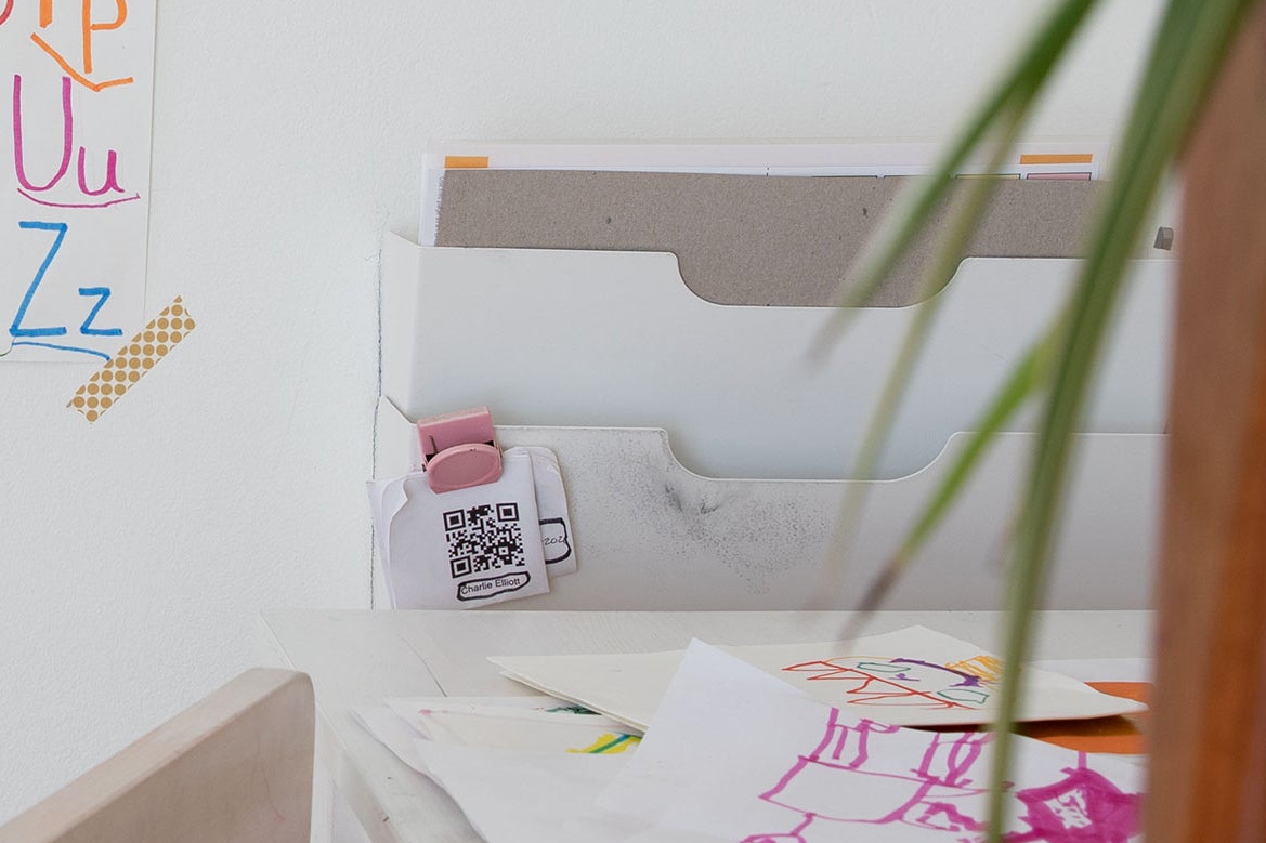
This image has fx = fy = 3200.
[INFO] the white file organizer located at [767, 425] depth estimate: 4.5 feet
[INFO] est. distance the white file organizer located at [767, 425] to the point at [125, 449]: 1.0 feet
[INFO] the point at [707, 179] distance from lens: 4.5 feet
